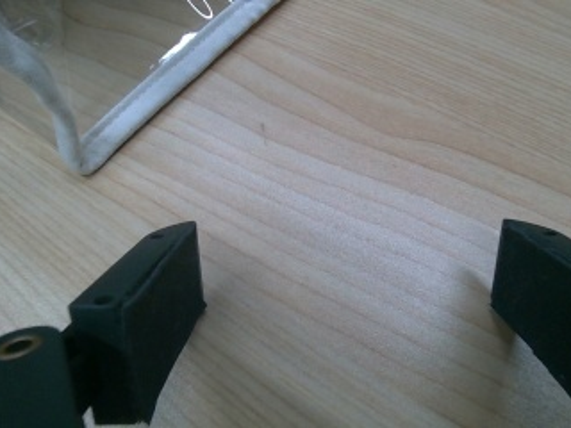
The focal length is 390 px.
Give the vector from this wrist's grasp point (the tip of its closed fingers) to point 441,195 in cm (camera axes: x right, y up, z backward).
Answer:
(3.1, 1.4, -0.5)

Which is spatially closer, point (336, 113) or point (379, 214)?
point (379, 214)

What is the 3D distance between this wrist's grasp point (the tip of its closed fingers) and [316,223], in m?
0.010

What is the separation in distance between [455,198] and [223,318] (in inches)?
3.00

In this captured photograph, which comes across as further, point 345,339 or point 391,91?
point 391,91

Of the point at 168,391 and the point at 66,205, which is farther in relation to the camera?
the point at 66,205

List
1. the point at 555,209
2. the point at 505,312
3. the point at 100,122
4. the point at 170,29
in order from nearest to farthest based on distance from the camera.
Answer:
the point at 505,312, the point at 555,209, the point at 100,122, the point at 170,29

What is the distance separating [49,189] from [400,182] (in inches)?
4.32

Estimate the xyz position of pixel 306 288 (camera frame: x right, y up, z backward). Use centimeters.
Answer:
(0.6, -2.0, -10.5)

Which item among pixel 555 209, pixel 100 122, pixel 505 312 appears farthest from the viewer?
pixel 100 122

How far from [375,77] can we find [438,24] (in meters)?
0.043

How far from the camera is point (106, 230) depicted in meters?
0.117

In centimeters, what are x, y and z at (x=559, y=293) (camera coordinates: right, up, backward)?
(5.0, -1.4, -6.7)

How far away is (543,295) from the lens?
7.1cm

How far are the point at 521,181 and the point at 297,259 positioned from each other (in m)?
0.075

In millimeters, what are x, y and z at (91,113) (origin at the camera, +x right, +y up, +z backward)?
(-68, 36, -141)

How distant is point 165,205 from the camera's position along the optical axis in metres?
0.120

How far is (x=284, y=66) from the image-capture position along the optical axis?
0.485 feet

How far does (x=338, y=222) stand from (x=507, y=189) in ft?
0.179

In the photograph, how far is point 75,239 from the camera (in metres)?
0.116

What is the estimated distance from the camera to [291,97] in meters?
0.140

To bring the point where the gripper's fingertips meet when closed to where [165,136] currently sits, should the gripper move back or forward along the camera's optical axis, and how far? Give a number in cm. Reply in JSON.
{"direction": "forward", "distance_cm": 2.2}

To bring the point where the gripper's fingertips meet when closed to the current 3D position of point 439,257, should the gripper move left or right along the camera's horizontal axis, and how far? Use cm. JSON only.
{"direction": "right", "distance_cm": 2.6}

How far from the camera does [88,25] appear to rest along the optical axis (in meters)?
0.165

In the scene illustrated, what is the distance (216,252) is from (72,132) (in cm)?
5.7

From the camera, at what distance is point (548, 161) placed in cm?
12.0

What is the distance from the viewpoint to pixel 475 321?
97 mm
